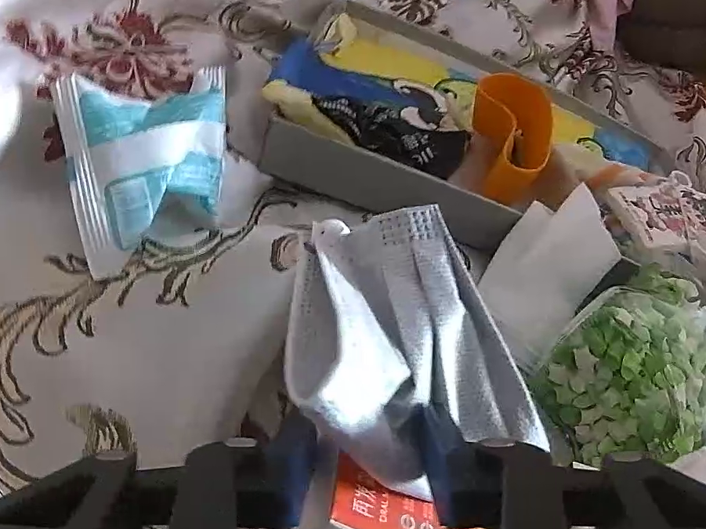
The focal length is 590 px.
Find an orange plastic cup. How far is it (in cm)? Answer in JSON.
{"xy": [512, 114], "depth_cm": 36.3}
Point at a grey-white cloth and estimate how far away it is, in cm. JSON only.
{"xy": [394, 334], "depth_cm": 15.2}
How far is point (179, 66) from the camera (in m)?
0.33
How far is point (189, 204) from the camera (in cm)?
23.9
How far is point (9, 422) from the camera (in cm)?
15.1
